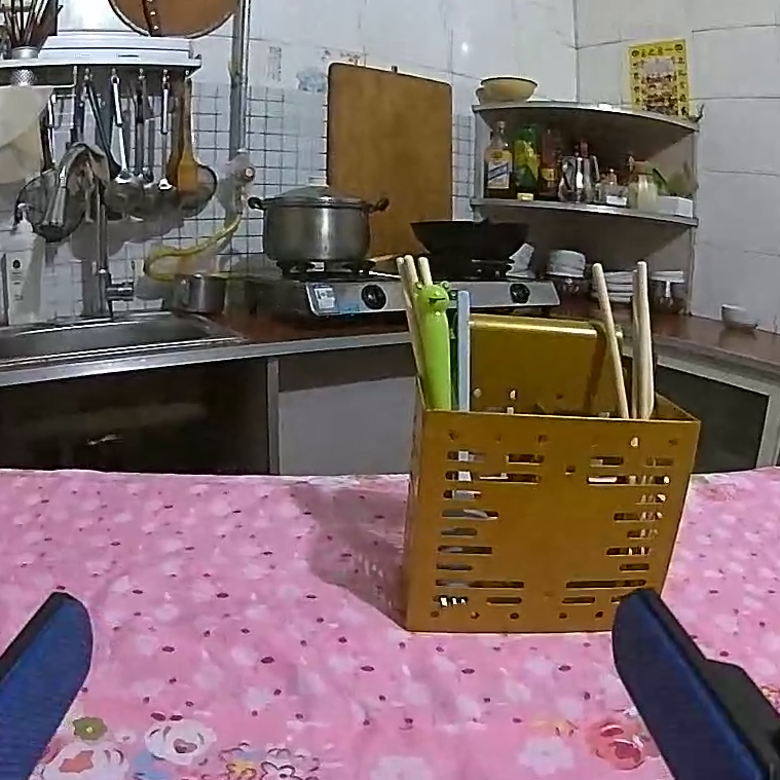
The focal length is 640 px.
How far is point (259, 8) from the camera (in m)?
1.440
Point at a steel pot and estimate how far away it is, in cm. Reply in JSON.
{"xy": [313, 229], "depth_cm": 132.4}
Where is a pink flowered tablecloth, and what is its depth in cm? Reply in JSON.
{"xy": [247, 589], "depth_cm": 36.5}
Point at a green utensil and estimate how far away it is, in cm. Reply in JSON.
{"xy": [437, 342], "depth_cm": 35.3}
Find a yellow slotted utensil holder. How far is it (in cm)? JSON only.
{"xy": [545, 517], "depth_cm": 31.6}
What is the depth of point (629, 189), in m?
1.730
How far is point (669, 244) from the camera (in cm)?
185.2
